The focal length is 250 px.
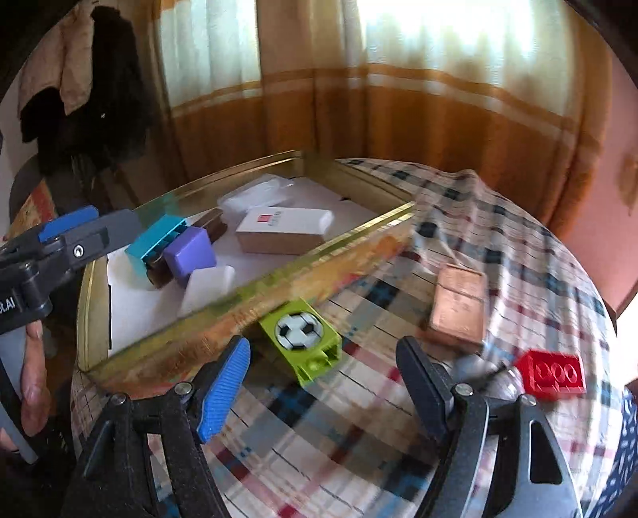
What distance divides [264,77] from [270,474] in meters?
0.802

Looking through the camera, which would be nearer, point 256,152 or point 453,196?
point 453,196

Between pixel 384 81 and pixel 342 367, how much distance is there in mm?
641

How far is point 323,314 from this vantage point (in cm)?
17.8

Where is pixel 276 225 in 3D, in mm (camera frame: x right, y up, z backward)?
(-38, 41, -200)

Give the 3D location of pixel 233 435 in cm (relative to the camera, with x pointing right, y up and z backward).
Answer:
(-5.2, -9.5, -11.5)

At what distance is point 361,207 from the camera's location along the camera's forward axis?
260mm

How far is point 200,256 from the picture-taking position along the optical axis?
183 mm

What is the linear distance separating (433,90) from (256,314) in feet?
1.955

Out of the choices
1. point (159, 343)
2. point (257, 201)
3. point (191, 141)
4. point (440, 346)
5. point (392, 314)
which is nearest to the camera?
point (159, 343)

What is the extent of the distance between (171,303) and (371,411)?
171 millimetres

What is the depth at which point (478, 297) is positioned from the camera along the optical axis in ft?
0.515

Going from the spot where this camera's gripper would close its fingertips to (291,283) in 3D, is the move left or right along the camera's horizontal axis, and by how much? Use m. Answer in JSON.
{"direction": "left", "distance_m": 0.019}

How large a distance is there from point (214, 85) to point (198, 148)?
42.0 centimetres

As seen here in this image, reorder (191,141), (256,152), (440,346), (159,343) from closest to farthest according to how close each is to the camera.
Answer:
(159,343)
(440,346)
(256,152)
(191,141)

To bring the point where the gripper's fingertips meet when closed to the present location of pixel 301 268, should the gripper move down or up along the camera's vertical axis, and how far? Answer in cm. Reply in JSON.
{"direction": "up", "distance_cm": 4.0}

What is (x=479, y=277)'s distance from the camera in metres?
0.171

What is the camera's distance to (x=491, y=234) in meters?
0.230

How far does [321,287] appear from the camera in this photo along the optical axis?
6.73 inches

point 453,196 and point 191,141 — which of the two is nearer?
point 453,196

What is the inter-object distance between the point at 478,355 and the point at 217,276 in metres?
0.195

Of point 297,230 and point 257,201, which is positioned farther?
point 257,201

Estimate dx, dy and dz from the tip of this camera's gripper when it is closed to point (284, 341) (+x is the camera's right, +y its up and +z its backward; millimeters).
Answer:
(-21, 0, -1)

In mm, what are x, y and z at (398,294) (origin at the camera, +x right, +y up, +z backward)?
(61, -16, -187)

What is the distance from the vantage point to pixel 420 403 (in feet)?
0.251

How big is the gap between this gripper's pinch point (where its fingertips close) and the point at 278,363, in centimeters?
4.3

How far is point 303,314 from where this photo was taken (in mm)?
142
